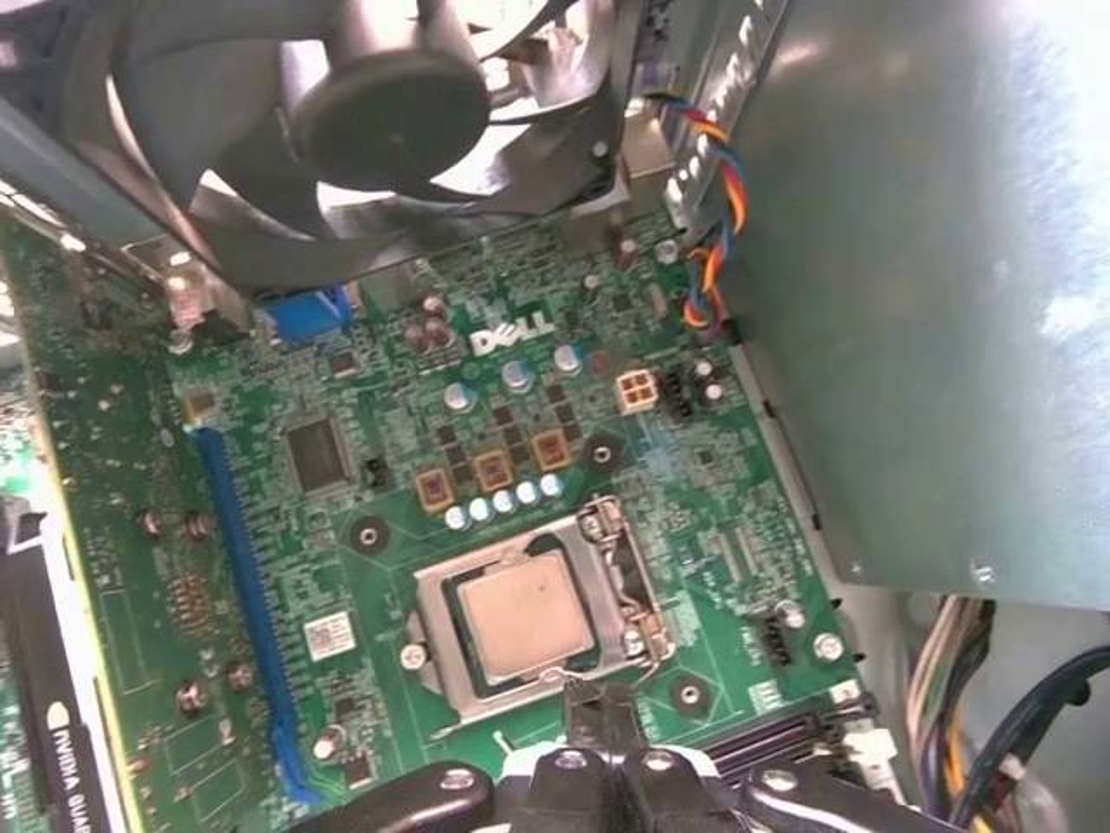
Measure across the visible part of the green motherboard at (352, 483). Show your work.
True size ~ 18.0 cm
Endpoints: (73, 538), (749, 407)
Apparent size = sqrt((749 - 73)**2 + (538 - 407)**2) = 689 px
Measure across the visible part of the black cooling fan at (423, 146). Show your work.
True size ~ 10.4 cm
Endpoints: (71, 146), (616, 146)
Apparent size = 616 - 71 = 545 px
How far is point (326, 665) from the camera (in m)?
0.201
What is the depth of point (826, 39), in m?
0.133
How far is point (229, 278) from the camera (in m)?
0.148
